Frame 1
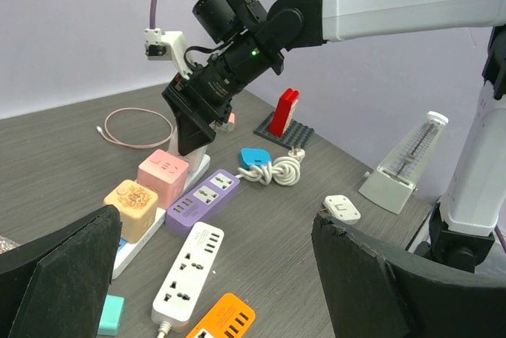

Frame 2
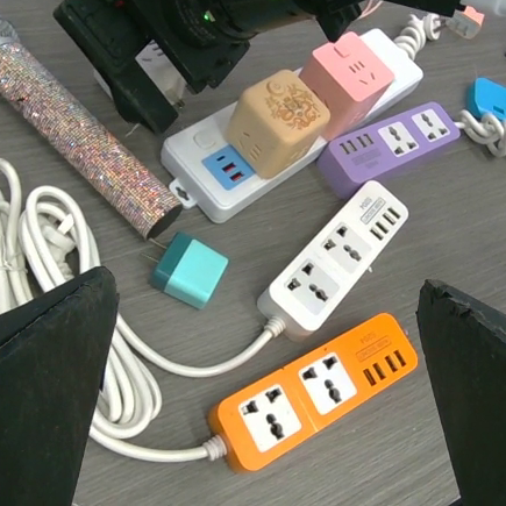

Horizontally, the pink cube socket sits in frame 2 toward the right.
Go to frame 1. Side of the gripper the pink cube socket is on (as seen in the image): left
